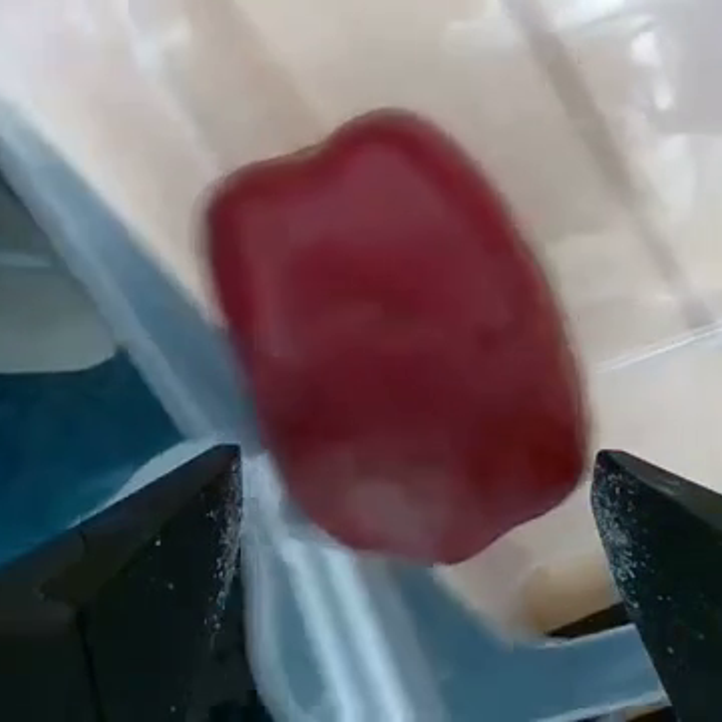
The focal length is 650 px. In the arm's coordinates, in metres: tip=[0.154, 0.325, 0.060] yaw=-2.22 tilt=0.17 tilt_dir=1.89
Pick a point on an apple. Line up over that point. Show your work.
Apple: at (394, 329)
Going straight down, the gripper lands at: (424, 474)
Error right in the image ≈ -0.007 m
Error up in the image ≈ 0.025 m
Image right, in the arm's axes = (cos(yaw), sin(yaw)) = (cos(-2.22), sin(-2.22)) = (-0.605, -0.797)
Image up, in the arm's axes = (-sin(yaw), cos(yaw)) = (0.797, -0.605)
Move = error right × image right + error up × image up = -0.007 × (-0.605, -0.797) + 0.025 × (0.797, -0.605) = (0.024, -0.010) m
Target = tip + move = (0.154, 0.325) + (0.024, -0.010) = (0.178, 0.315) m
Length of the move = √(0.024² + (-0.010)²) = 0.026 m
Lined up to begin with (within 0.02 m)? 0.026 ≥ 0.02, so no
